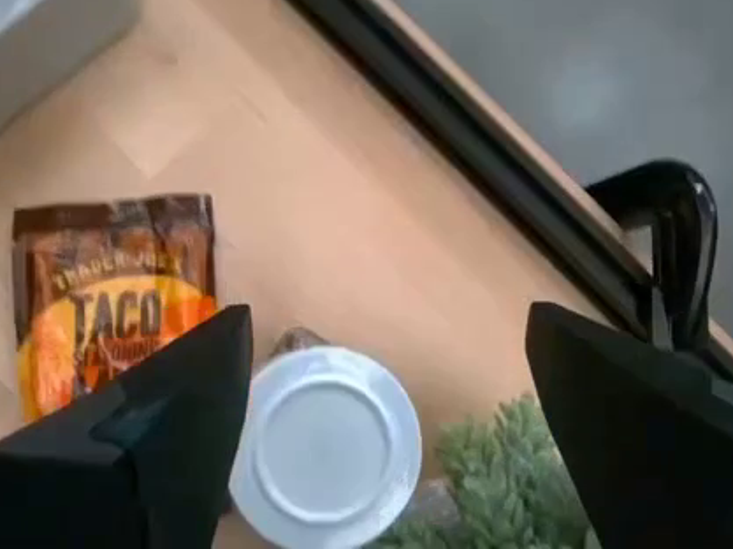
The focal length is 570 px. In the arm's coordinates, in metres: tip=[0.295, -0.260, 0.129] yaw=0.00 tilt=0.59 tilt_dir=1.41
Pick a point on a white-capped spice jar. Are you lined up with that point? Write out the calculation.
White-capped spice jar: pixel (324, 433)
Spot straight below the gripper: (327, 344)
Error right in the picture ≈ -0.010 m
Error up in the picture ≈ -0.023 m
Picture right, in the arm's axes = (cos(yaw), sin(yaw)) = (cos(0.00), sin(0.00)) = (1.000, 0.000)
Picture up, in the arm's axes = (-sin(yaw), cos(yaw)) = (0.000, 1.000)
Move = error right × picture right + error up × picture up = -0.010 × (1.000, 0.000) + (-0.023) × (0.000, 1.000) = (-0.010, -0.023) m
New position = tip + move = (0.295, -0.260) + (-0.010, -0.023) = (0.285, -0.283) m
Length of the move = √((-0.010)² + (-0.023)²) = 0.025 m
Lined up (within 0.02 m)? 0.025 ≥ 0.02, so no
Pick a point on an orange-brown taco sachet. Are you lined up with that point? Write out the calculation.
Orange-brown taco sachet: pixel (113, 312)
Spot straight below the gripper: (327, 344)
Error right in the picture ≈ -0.086 m
Error up in the picture ≈ 0.011 m
Picture right, in the arm's axes = (cos(yaw), sin(yaw)) = (cos(0.00), sin(0.00)) = (1.000, 0.000)
Picture up, in the arm's axes = (-sin(yaw), cos(yaw)) = (0.000, 1.000)
Move = error right × picture right + error up × picture up = -0.086 × (1.000, 0.000) + 0.011 × (0.000, 1.000) = (-0.086, 0.011) m
New position = tip + move = (0.295, -0.260) + (-0.086, 0.011) = (0.209, -0.249) m
Length of the move = √((-0.086)² + 0.011²) = 0.087 m
Lined up (within 0.02 m)? 0.087 ≥ 0.02, so no
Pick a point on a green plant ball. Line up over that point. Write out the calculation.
Green plant ball: pixel (496, 479)
Spot straight below the gripper: (327, 344)
Error right in the picture ≈ 0.038 m
Error up in the picture ≈ -0.038 m
Picture right, in the arm's axes = (cos(yaw), sin(yaw)) = (cos(0.00), sin(0.00)) = (1.000, 0.000)
Picture up, in the arm's axes = (-sin(yaw), cos(yaw)) = (0.000, 1.000)
Move = error right × picture right + error up × picture up = 0.038 × (1.000, 0.000) + (-0.038) × (0.000, 1.000) = (0.038, -0.038) m
New position = tip + move = (0.295, -0.260) + (0.038, -0.038) = (0.333, -0.298) m
Length of the move = √(0.038² + (-0.038)²) = 0.054 m
Lined up already (within 0.02 m)? 0.054 ≥ 0.02, so no
